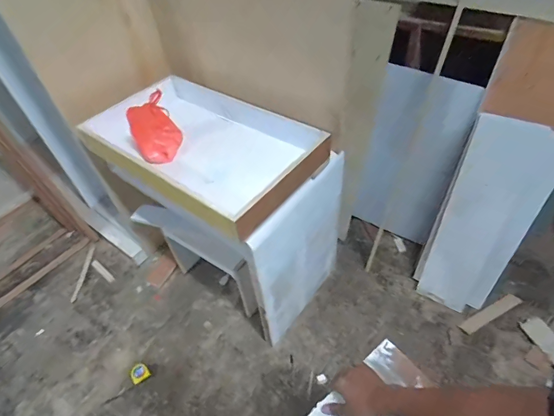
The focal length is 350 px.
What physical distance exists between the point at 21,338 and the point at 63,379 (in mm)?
298

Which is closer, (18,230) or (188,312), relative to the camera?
(188,312)

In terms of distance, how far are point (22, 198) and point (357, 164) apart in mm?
2088

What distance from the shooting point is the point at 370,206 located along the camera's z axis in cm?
169.7

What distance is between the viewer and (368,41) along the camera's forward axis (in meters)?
1.26

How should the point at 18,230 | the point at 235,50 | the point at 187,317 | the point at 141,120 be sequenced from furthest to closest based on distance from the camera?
1. the point at 18,230
2. the point at 187,317
3. the point at 235,50
4. the point at 141,120

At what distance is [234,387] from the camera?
1.39 metres

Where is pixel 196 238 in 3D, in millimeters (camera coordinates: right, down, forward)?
(-316, 118, 1382)

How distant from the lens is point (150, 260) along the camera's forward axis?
5.953 ft

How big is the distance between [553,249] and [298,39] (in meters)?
1.53

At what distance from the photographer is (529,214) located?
149.2 cm

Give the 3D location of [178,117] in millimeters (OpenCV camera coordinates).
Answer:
(-420, -388, 1511)

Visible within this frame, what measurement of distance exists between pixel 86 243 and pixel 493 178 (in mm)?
1942

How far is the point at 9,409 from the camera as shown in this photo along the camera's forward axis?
137.6cm

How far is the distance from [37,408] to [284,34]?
1663 mm

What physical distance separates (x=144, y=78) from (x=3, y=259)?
1.32 meters

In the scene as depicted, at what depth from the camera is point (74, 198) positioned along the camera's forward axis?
185.5 cm

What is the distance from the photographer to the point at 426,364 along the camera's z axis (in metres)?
1.44

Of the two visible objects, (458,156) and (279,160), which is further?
(279,160)

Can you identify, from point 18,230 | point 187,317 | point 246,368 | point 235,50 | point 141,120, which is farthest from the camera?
point 18,230

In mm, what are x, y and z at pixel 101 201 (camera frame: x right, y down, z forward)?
(-950, -36, 1917)

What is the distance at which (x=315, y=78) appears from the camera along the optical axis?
1197 millimetres

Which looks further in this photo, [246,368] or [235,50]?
[246,368]
